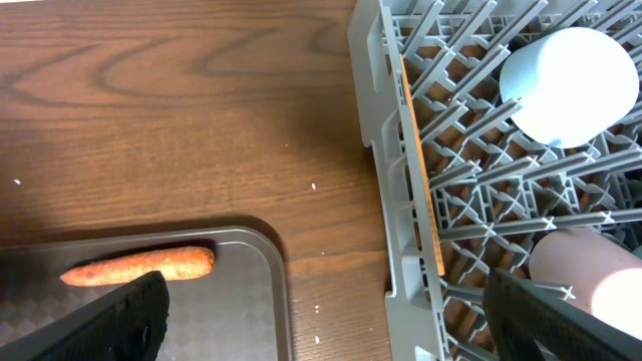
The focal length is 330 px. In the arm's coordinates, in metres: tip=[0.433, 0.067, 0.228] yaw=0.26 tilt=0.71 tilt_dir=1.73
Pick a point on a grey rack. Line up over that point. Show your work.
Grey rack: at (518, 189)
Going straight down, the gripper lands at: (298, 279)
Gap right in the image ≈ 0.233 m
Gap up in the image ≈ 0.092 m
Image right, in the arm's axes = (cos(yaw), sin(yaw)) = (cos(0.26), sin(0.26)) = (0.966, 0.257)
Image up, in the arm's axes = (-sin(yaw), cos(yaw)) = (-0.257, 0.966)
Move = gap right * image right + gap up * image up = 0.233 * (0.966, 0.257) + 0.092 * (-0.257, 0.966) = (0.201, 0.149) m
Goal = tip + move = (0.433, 0.067) + (0.201, 0.149) = (0.634, 0.216) m
Distance to move = sqrt(0.201^2 + 0.149^2) = 0.250 m
Already lined up (within 0.02 m)? 0.250 >= 0.02, so no
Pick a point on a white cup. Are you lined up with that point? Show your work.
White cup: at (569, 74)
Going straight down, the gripper lands at: (298, 279)
Gap right in the image ≈ 0.235 m
Gap up in the image ≈ 0.176 m
Image right, in the arm's axes = (cos(yaw), sin(yaw)) = (cos(0.26), sin(0.26)) = (0.966, 0.257)
Image up, in the arm's axes = (-sin(yaw), cos(yaw)) = (-0.257, 0.966)
Move = gap right * image right + gap up * image up = 0.235 * (0.966, 0.257) + 0.176 * (-0.257, 0.966) = (0.182, 0.230) m
Goal = tip + move = (0.433, 0.067) + (0.182, 0.230) = (0.615, 0.297) m
Distance to move = sqrt(0.182^2 + 0.230^2) = 0.293 m
Lined up (within 0.02 m)? 0.293 >= 0.02, so no
